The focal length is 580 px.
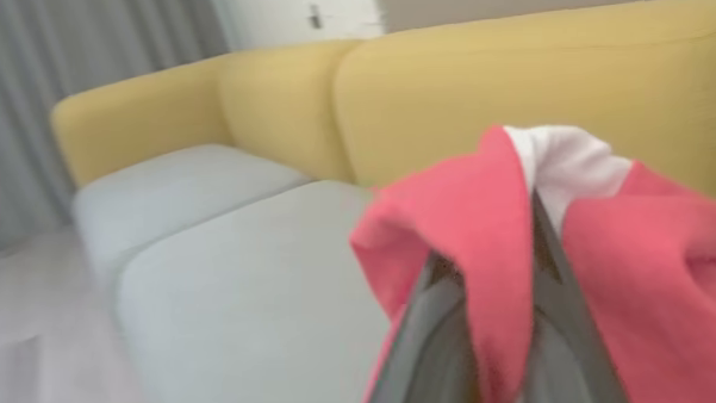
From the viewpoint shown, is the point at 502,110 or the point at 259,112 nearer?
the point at 502,110

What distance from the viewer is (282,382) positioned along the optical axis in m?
0.764

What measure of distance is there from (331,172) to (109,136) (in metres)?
1.255

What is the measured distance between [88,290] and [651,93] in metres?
2.228

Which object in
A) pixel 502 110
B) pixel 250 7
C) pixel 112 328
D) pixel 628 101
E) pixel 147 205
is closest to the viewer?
pixel 628 101

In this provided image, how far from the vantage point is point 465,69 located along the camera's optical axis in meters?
1.036

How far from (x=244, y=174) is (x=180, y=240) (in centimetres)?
49.1

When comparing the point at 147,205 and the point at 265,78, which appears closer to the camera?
the point at 147,205

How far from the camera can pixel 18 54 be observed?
321.5 cm

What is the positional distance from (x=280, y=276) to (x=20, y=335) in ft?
4.992

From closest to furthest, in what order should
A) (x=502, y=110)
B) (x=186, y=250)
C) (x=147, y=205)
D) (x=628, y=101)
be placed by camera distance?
(x=628, y=101)
(x=502, y=110)
(x=186, y=250)
(x=147, y=205)

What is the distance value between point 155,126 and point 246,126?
451 millimetres

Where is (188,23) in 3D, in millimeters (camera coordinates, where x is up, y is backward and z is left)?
(1019, -3503, 941)

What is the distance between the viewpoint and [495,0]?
134.4cm

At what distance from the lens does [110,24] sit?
10.979 ft

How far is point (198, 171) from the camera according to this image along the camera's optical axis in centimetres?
204.6

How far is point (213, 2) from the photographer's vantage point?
3492mm

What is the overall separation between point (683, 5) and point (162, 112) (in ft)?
7.473

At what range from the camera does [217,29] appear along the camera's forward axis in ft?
11.730

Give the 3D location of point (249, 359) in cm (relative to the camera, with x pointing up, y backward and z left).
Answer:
(-20.9, -84.6, 13.8)

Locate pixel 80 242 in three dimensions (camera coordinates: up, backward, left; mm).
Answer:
(-179, -3040, 1253)

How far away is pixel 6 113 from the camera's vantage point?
324.6 cm

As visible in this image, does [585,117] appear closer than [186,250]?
Yes
